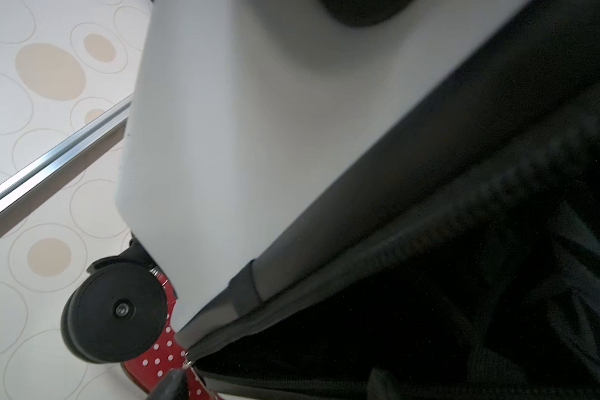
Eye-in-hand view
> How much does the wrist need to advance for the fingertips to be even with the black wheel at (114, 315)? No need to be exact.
8 centimeters
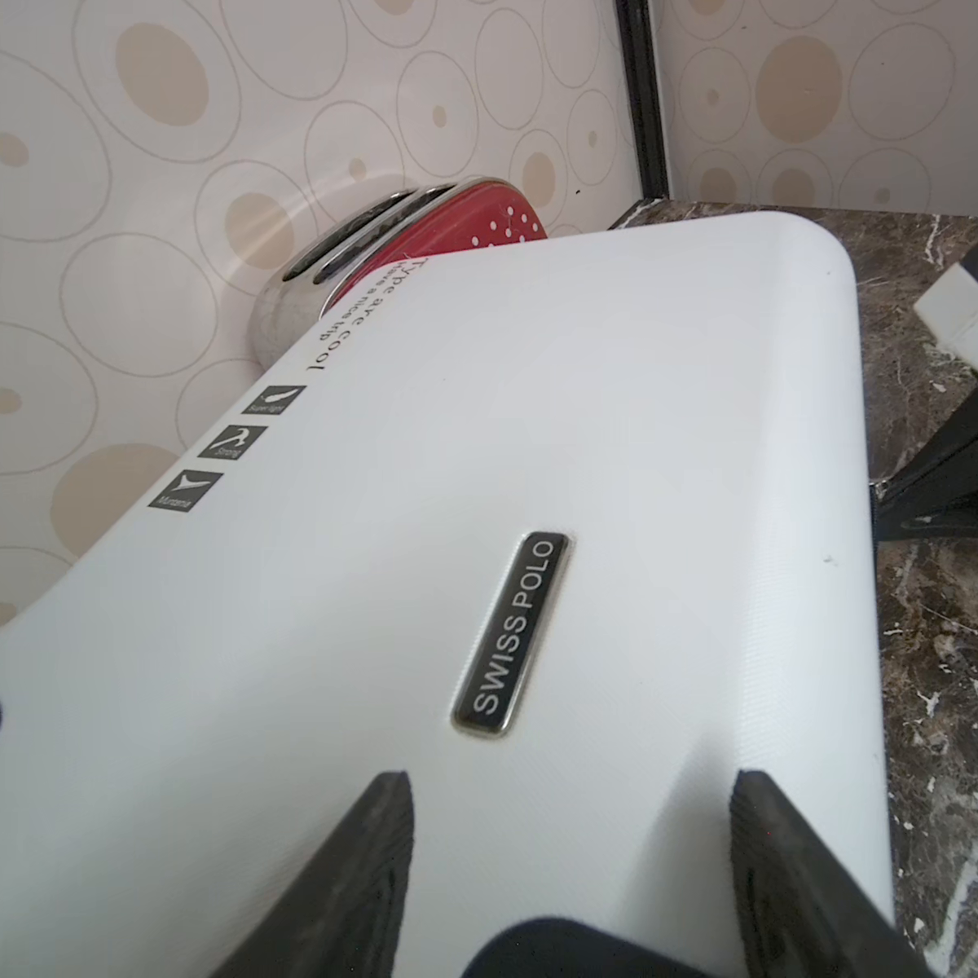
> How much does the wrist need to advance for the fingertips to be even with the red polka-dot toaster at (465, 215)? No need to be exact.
43 centimeters
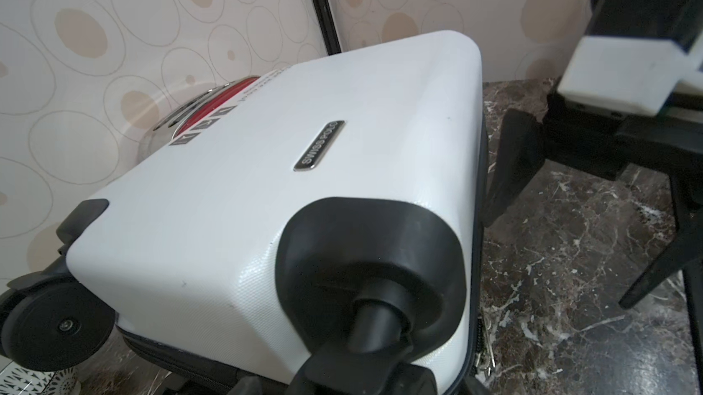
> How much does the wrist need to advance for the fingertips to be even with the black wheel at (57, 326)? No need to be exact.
9 centimeters
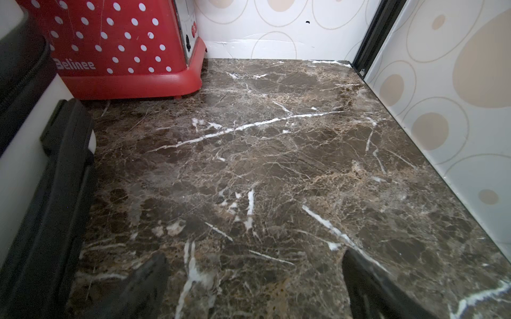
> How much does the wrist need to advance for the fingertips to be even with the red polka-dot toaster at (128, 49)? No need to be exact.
18 centimeters
